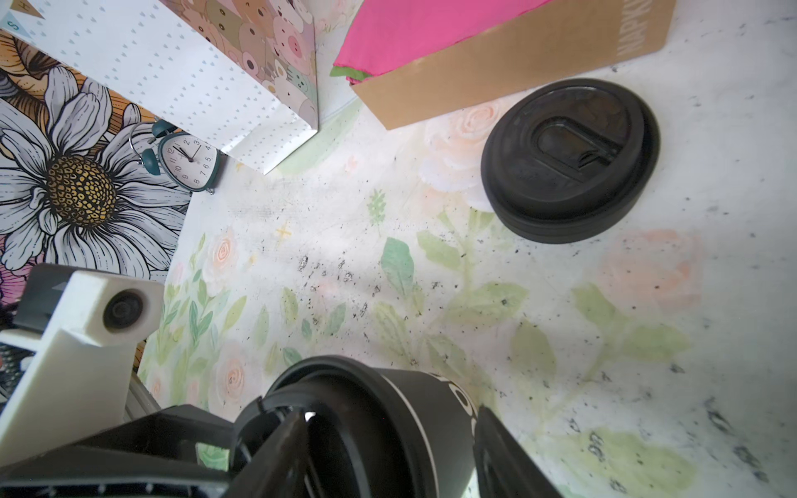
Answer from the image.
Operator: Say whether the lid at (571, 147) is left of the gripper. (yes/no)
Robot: No
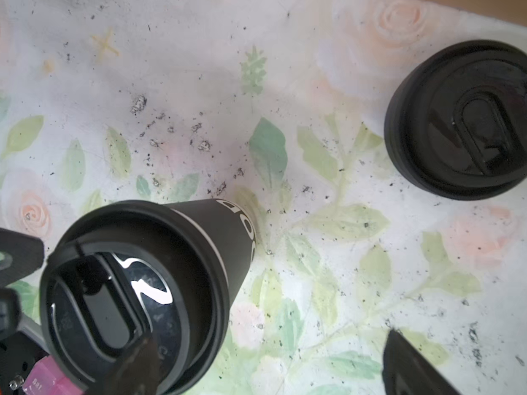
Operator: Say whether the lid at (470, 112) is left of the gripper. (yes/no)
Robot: No
